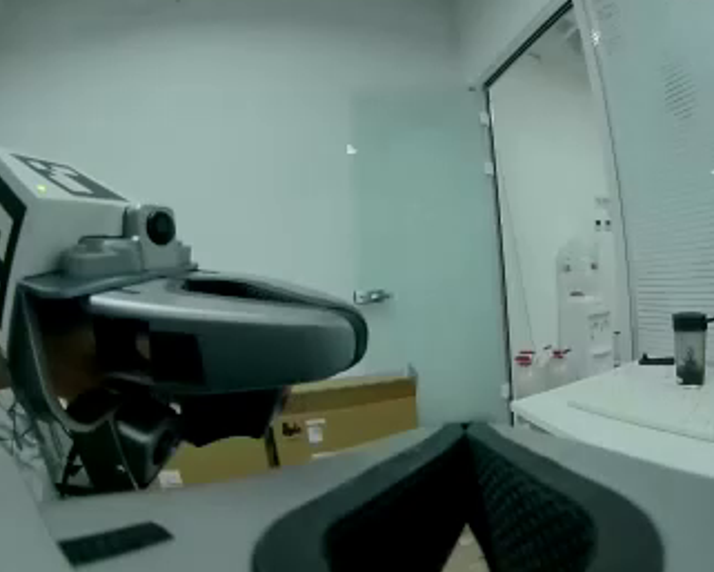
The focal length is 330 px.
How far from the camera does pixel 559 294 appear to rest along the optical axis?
2.239 m

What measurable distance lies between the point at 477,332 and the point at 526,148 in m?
1.481

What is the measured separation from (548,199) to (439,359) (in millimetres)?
1491

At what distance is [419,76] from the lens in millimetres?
2006

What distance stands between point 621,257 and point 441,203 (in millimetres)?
1193

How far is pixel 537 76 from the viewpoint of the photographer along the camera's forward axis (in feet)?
7.156

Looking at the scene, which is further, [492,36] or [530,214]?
[530,214]

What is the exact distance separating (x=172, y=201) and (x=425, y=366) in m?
1.808

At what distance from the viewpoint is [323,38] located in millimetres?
1999

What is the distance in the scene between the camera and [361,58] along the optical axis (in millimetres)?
2002

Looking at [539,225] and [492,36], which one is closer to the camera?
[492,36]

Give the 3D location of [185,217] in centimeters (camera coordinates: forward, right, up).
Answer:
(197.8, -102.5, 38.5)

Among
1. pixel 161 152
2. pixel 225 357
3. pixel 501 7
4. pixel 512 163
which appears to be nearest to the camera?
pixel 225 357

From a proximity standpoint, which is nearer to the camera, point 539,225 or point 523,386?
point 523,386

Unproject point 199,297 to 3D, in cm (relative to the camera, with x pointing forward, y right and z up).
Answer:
(14.2, -6.6, -0.5)

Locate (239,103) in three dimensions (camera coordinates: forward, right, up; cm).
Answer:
(198.5, -79.0, 110.8)

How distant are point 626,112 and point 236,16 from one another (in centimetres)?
250.8

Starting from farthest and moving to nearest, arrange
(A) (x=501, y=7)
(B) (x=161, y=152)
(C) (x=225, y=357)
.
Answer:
(B) (x=161, y=152) → (A) (x=501, y=7) → (C) (x=225, y=357)

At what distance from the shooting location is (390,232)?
78.60 inches

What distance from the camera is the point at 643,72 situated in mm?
750

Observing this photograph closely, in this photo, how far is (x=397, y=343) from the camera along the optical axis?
1998 mm

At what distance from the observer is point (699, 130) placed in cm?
59.4

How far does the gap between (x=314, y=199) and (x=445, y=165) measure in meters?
0.843
